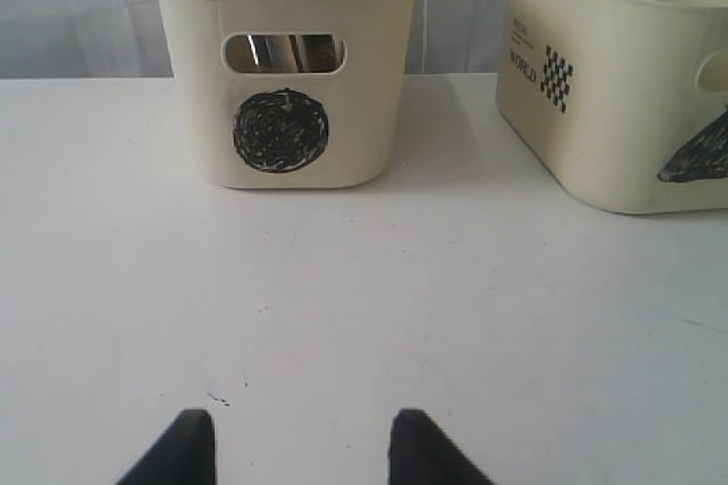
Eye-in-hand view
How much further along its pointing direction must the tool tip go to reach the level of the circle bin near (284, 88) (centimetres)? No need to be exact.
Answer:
About 36 cm.
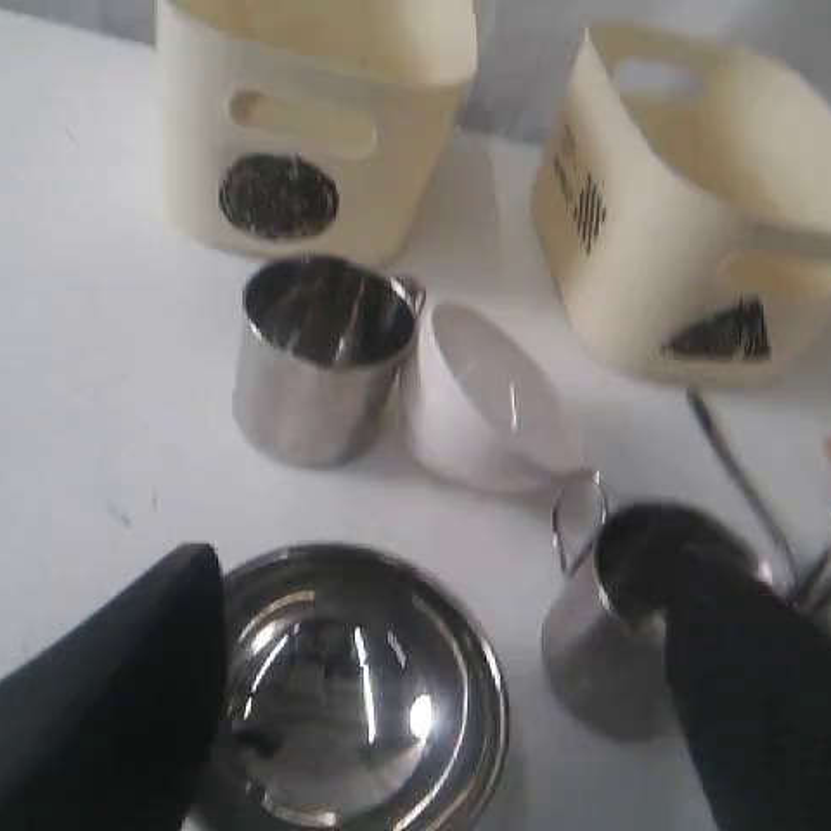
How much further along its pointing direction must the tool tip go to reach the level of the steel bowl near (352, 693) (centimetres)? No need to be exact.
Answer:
About 15 cm.
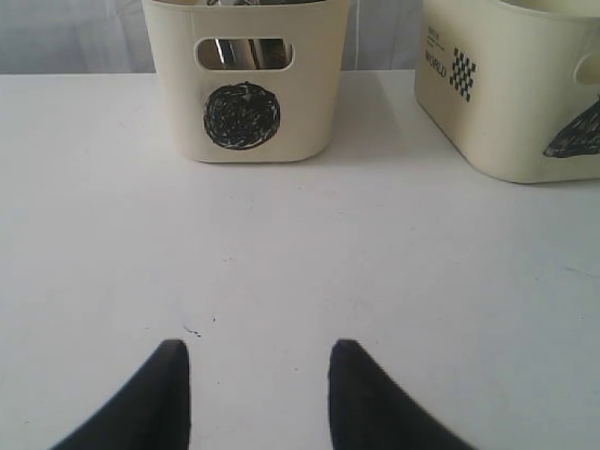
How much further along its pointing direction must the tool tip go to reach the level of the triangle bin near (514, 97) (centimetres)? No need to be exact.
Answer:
About 33 cm.
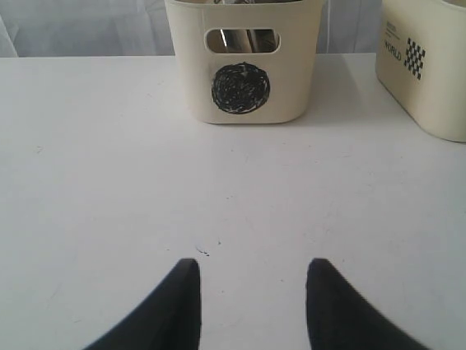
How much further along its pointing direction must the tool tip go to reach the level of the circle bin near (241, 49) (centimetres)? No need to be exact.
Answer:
About 36 cm.
